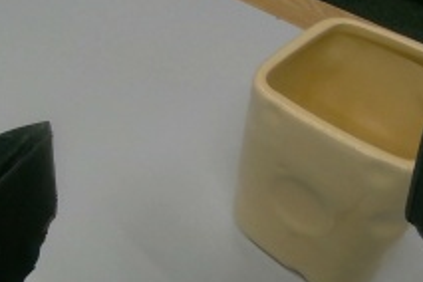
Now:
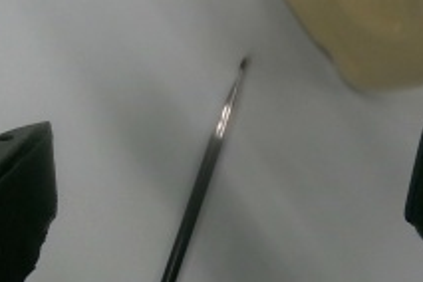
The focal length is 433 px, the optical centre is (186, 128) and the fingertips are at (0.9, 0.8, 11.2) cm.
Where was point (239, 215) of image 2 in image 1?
out of view
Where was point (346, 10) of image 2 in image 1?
[291, 227]
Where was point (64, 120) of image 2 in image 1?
out of view
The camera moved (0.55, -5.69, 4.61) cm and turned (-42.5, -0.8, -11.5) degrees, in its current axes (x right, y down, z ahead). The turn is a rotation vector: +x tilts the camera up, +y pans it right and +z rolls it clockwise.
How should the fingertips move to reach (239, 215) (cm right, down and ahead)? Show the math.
In image 1: out of view, so can't triangulate
Depth ≈ 18.6 cm
Right of the camera = (x − centre x) × depth / focal length = (239 − 186) × 18.6 / 433 = 2.3 cm
Down from the camera = (y − centre y) × depth / focal length = (215 − 128) × 18.6 / 433 = 3.7 cm
From the fingertips = (right, down, depth) − fingertips = (2.3, 3.7, 18.6) − (0.9, 0.8, 11.2) = (1.4, 2.9, 7.4) cm
Would the fingertips close on that exact spot? no
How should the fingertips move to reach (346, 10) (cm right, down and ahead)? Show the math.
In image 1: (291, 227)
Lens distortion: small
Corrected for the turn = (291, 227) rotated by (42.5, 0.8, 11.5) degrees = (320, -92)
Parallax in y = -92 − 10 = -102 px
Pixels from centre = -92 − 128 = -220 px
Depth = (focal length × move down − pixels from centre × move ahead) / parallax = (433 × (-5.69) − (-220) × 4.61) / (-102) = (-2463.77 − (-1014.2)) / (-102) = -1449.57 / (-102) = 14.2 cm
Right of the camera = (x − centre x) × depth / focal length = (346 − 186) × 14.2 / 433 = 5.2 cm
Down from the camera = (y − centre y) × depth / focal length = (10 − 128) × 14.2 / 433 = -3.9 cm
From the fingertips = (right, down, depth) − fingertips = (5.2, -3.9, 14.2) − (0.9, 0.8, 11.2) = (4.3, -4.7, 3.0) cm
Would the fingertips close on that exact spot? no
